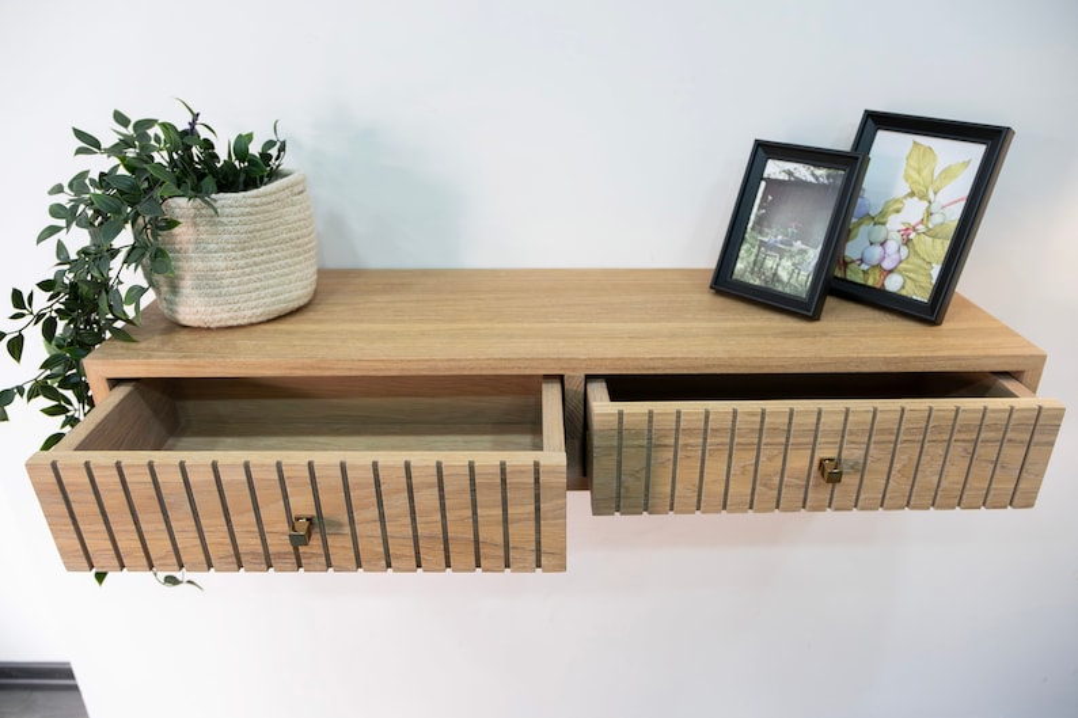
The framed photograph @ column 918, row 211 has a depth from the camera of 1.011 m.
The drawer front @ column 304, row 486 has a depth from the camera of 0.839 m.
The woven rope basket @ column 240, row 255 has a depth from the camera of 0.948 m.
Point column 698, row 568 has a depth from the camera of 1.343 m.
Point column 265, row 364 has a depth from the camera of 0.917 m.
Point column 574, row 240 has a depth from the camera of 1.145 m.
